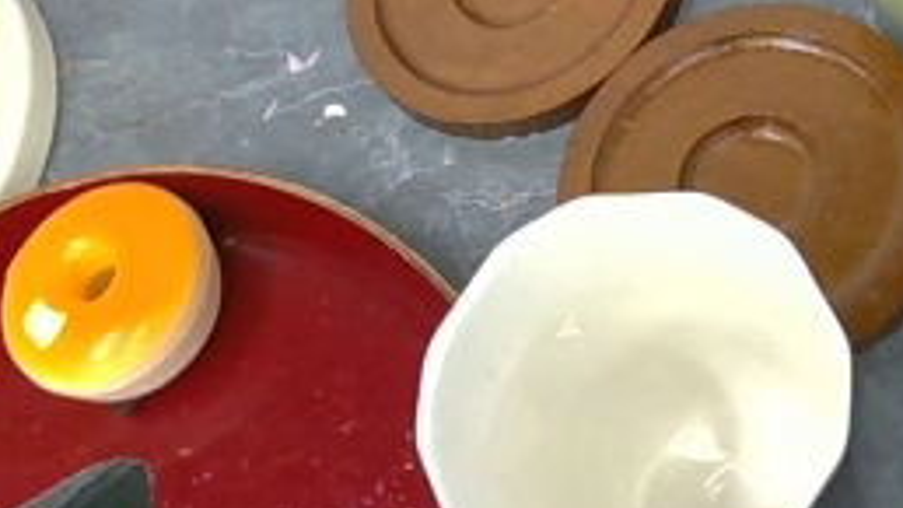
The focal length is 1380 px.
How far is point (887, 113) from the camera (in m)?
0.369
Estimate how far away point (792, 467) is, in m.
0.247
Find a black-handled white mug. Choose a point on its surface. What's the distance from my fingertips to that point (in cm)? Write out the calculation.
Where the fingertips would meet: pixel (531, 500), depth: about 14.9 cm
Black-handled white mug: pixel (635, 411), depth: about 26.6 cm
Forward = object depth - fingertip depth = 26.6 - 14.9 = 11.7 cm
Right of the fingertips: about 1.8 cm
Down from the fingertips: about -0.3 cm
Straight-line distance = sqrt(forward^2 + right^2 + down^2) = sqrt(11.7^2 + 1.8^2 + (-0.3)^2) = 11.8 cm
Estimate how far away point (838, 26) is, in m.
0.380
